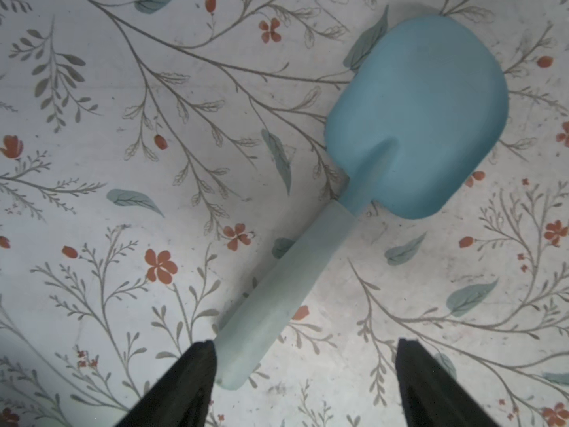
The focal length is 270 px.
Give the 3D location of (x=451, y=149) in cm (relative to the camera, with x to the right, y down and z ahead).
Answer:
(8.3, -3.0, 12.6)

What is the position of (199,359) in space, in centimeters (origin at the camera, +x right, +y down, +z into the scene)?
(-2.6, 4.3, 8.7)

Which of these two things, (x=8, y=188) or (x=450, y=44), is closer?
(x=450, y=44)

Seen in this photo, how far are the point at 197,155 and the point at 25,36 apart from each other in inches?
4.04

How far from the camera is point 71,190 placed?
0.151 metres

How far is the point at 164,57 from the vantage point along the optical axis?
139mm

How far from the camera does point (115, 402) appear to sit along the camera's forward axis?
0.537ft

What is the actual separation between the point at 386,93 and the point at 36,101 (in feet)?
0.593

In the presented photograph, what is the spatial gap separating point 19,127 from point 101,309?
0.100 m

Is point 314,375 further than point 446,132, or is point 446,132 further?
point 314,375

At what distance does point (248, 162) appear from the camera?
14.2 cm

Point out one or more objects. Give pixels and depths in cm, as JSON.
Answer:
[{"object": "floral table", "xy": [79, 196], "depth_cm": 15.1}]

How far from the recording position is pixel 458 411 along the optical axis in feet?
0.202

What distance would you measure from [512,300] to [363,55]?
5.89 inches

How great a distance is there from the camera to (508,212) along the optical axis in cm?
13.6

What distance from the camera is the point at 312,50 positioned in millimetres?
133

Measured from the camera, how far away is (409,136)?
0.131 m
